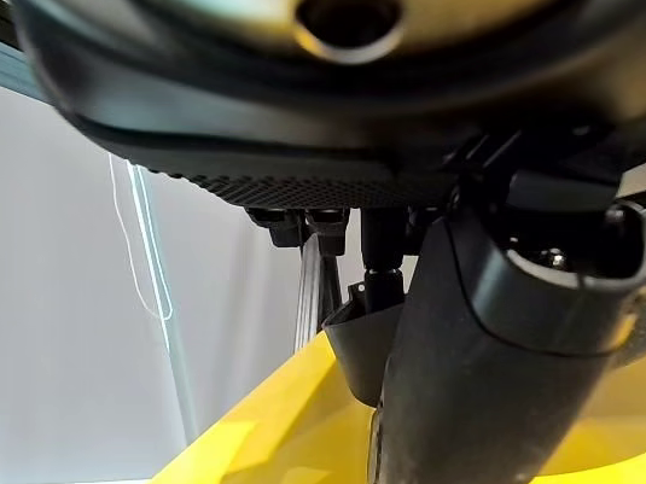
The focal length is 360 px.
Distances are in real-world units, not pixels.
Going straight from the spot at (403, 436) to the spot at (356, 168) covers 6 centimetres.
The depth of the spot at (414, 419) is 7 centimetres.
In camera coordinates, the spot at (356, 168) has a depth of 6 centimetres.
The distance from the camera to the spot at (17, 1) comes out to 5 centimetres.
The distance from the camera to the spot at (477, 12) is 5 centimetres.
